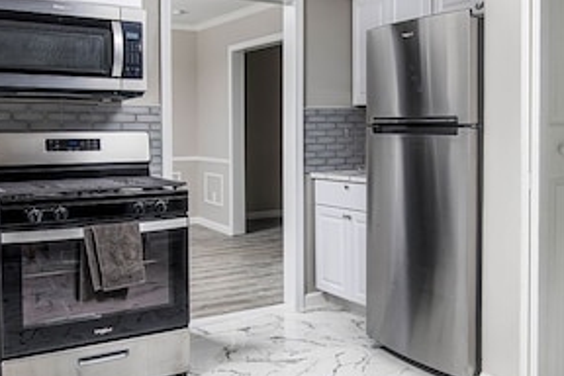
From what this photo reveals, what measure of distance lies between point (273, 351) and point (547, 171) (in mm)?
1920

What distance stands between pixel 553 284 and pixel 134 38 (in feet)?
7.38

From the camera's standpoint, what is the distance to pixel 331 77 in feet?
16.4

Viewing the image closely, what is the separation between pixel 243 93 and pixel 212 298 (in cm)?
362

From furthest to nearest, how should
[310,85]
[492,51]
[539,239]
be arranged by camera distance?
[310,85] > [492,51] > [539,239]

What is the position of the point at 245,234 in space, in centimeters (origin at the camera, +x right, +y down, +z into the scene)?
(-40, 53, 853)

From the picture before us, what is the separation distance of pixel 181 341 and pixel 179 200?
0.66 m

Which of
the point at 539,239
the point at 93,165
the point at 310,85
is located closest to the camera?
the point at 539,239

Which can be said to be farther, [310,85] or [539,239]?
[310,85]

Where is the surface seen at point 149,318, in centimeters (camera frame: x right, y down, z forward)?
(-60, 60, 345)

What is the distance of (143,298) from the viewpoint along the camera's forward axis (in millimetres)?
3433

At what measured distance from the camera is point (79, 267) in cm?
327

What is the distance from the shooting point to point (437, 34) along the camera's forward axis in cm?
337

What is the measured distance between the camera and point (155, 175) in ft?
13.7

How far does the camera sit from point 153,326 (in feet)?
11.4

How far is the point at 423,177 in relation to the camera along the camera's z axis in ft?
11.5

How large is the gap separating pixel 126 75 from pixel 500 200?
1.86m

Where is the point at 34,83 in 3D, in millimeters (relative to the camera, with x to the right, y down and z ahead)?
(-1103, -465, 3466)

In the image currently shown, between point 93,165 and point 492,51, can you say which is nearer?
point 492,51

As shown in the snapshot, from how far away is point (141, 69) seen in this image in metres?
3.73

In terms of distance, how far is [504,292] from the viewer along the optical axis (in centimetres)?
320

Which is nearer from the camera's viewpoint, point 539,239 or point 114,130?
point 539,239

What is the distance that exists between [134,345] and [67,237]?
22.9 inches
